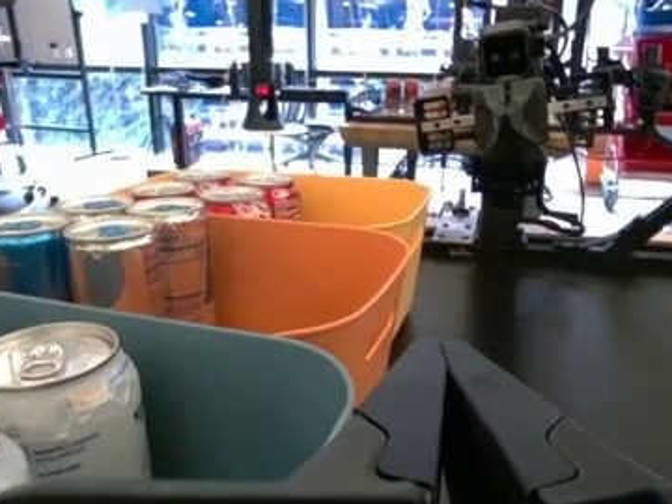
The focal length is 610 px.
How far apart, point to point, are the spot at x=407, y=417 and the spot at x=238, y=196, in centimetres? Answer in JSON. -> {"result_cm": 48.2}
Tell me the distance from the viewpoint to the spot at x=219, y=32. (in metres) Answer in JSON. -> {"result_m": 3.816}
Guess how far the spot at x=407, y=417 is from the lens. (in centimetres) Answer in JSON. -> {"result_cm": 7.3}
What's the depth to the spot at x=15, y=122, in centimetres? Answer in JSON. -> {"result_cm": 425.4}
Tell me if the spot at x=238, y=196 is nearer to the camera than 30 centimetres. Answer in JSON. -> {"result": false}
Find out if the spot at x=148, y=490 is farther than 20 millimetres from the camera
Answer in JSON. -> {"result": true}
